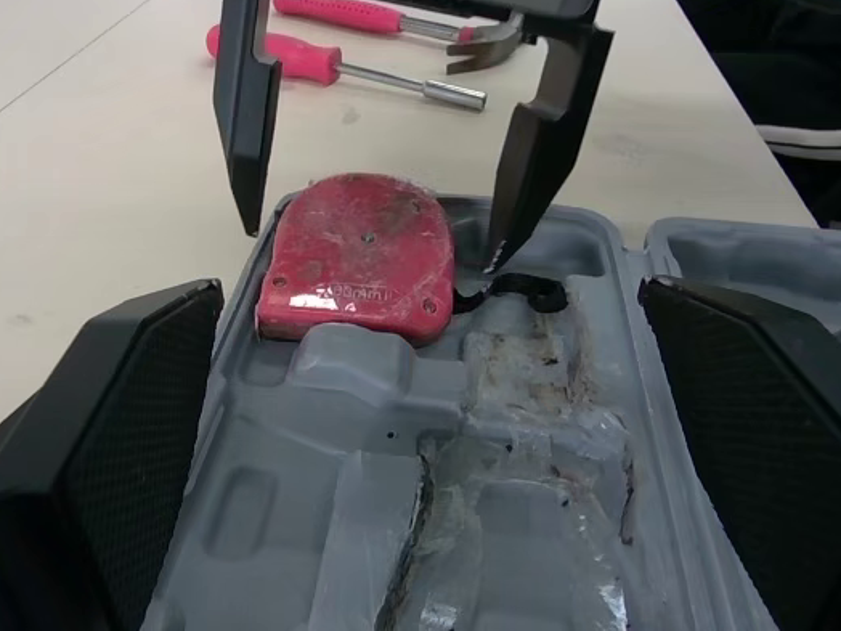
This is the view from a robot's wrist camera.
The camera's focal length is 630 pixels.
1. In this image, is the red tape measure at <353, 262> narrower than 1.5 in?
nope
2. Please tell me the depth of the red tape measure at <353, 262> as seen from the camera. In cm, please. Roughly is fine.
approx. 20 cm
